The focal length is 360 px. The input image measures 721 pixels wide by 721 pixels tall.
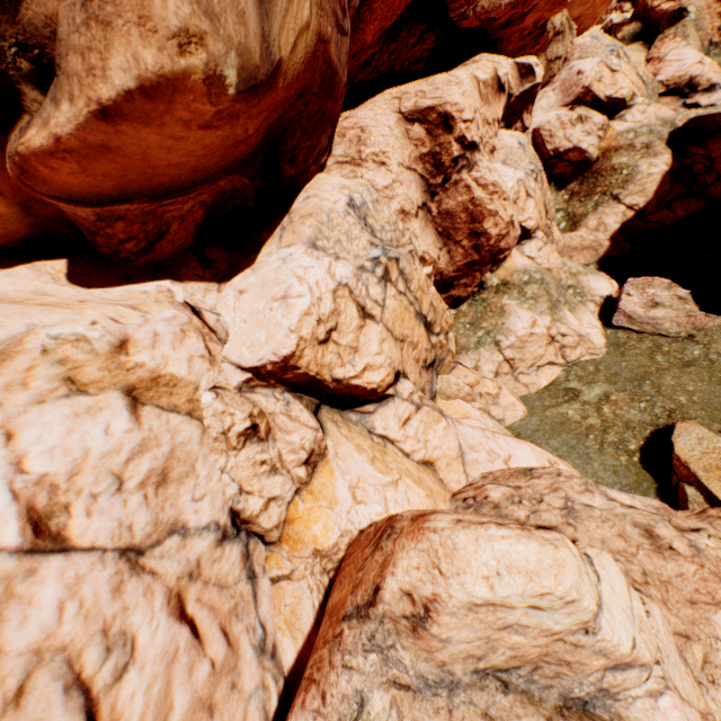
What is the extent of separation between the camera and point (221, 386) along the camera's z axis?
24.8 feet

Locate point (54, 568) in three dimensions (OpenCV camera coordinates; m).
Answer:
(-3.59, 2.44, 4.23)

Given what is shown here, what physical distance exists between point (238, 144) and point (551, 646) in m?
9.71

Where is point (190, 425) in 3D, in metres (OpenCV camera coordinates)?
(-3.20, 1.22, 6.80)

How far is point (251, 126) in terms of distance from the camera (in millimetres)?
6902

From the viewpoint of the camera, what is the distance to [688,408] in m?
11.4

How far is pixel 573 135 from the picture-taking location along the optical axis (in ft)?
71.0

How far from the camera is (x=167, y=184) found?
6801mm

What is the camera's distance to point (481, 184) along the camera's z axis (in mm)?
12781

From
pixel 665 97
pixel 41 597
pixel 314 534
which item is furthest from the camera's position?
pixel 665 97

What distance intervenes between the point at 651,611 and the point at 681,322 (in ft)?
39.5

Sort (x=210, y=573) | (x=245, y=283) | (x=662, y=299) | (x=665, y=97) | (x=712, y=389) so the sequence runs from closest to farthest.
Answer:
1. (x=210, y=573)
2. (x=245, y=283)
3. (x=712, y=389)
4. (x=662, y=299)
5. (x=665, y=97)

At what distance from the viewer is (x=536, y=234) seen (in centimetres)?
1644

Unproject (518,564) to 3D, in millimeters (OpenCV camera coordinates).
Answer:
(1931, 2495, 4398)

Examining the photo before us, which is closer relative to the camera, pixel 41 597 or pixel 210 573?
pixel 41 597

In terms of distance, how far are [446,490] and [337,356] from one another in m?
4.62

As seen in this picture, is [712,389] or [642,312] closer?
[712,389]

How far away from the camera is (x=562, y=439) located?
1227 centimetres

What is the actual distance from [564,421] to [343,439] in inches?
342

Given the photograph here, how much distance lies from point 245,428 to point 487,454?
668cm

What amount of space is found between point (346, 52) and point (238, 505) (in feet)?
37.3

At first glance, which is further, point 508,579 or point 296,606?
point 296,606

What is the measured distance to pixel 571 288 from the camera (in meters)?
16.5
